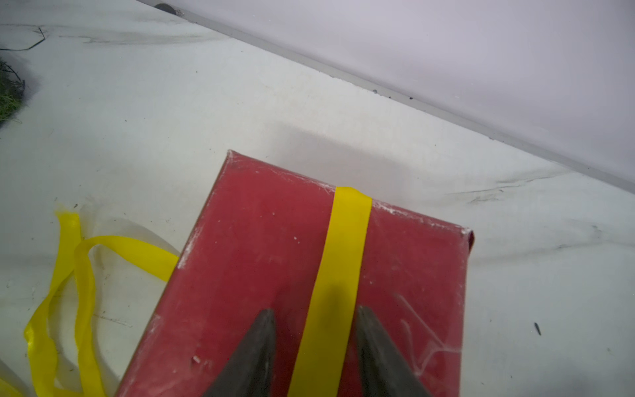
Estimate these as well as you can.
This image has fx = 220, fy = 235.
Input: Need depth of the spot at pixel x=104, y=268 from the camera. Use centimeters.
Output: ~17.0 cm
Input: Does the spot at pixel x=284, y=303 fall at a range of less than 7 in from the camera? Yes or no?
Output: yes
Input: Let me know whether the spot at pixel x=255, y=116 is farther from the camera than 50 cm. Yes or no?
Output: no
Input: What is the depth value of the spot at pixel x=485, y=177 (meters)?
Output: ~0.208 m
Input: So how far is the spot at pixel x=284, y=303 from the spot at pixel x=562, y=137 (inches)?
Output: ~12.5 in
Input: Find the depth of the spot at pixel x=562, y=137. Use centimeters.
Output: ~23.0 cm
